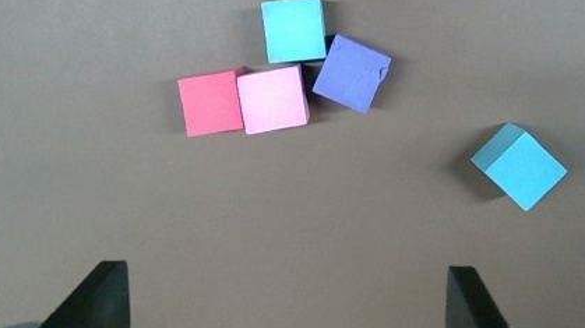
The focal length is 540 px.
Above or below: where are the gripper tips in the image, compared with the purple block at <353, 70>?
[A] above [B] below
B
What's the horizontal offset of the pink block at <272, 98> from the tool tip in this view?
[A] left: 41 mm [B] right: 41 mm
A
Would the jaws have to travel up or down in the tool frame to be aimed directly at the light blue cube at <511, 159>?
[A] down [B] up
A
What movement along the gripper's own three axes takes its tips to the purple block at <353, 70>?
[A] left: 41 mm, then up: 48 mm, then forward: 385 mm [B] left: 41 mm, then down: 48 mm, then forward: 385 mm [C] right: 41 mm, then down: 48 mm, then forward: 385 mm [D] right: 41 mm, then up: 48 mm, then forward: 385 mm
D
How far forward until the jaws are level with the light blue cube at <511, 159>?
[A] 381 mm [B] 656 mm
A
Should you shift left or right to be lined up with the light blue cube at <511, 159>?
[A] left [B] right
B
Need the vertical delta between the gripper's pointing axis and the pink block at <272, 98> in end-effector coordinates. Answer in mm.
Up: 19 mm.
